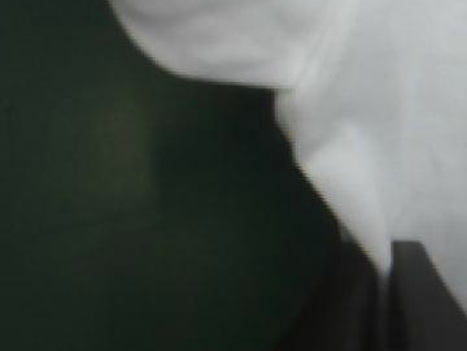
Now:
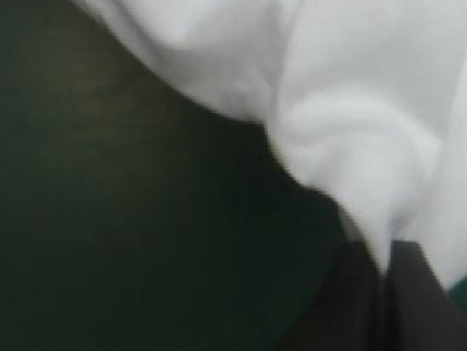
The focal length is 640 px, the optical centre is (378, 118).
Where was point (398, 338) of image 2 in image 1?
on the gripper
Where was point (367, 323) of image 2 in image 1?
on the gripper
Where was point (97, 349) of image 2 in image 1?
out of view
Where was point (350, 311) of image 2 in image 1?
on the gripper
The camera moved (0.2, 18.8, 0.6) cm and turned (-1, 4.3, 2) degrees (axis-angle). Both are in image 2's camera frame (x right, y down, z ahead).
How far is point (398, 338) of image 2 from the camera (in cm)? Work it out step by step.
Same point in image 1: it moves with the camera, so can't triangulate
Estimated depth ≈ 8.7 cm
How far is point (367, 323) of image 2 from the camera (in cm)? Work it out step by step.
Same point in image 1: it moves with the camera, so can't triangulate
Estimated depth ≈ 9.0 cm
